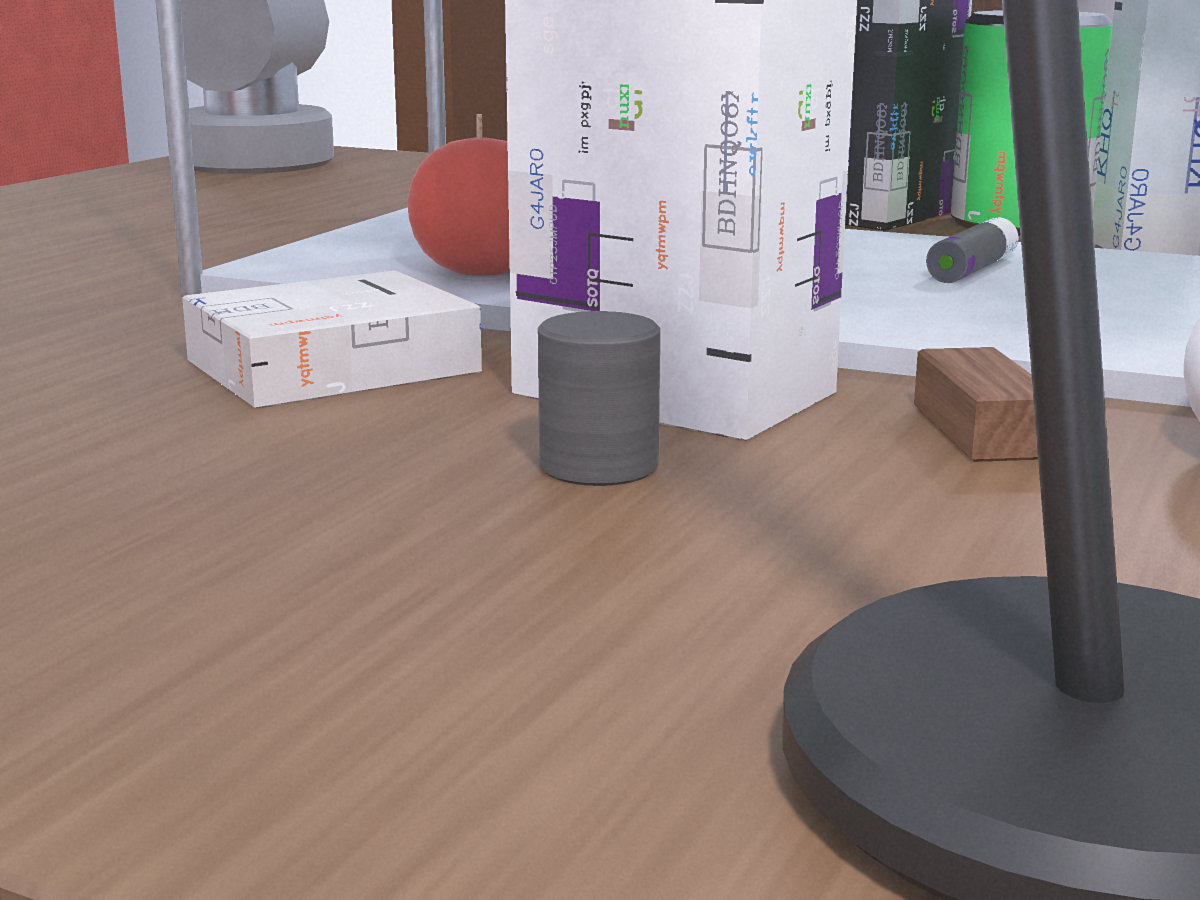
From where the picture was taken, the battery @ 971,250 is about 644 millimeters away.
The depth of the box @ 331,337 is 514 millimeters.
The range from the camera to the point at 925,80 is 811 millimeters.
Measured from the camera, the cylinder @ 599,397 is 428 millimeters away.
